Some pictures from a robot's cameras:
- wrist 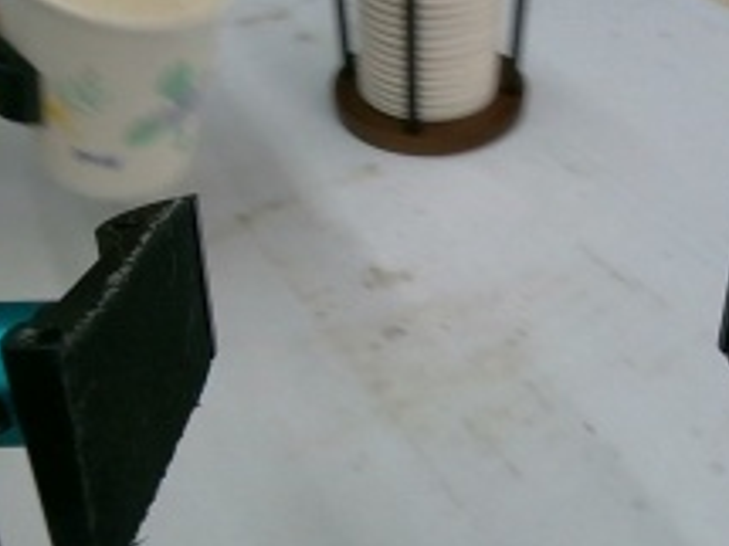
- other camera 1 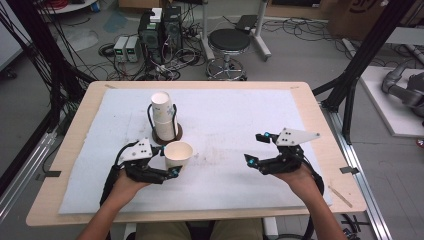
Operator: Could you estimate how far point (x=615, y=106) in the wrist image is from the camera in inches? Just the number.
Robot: 15.8
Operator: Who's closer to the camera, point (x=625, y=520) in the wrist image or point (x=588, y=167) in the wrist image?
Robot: point (x=625, y=520) in the wrist image
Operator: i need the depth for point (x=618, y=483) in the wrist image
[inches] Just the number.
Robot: 9.6
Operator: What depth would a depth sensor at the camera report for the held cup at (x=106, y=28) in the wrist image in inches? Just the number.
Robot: 8.7
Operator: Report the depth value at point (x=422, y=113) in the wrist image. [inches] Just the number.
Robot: 14.7
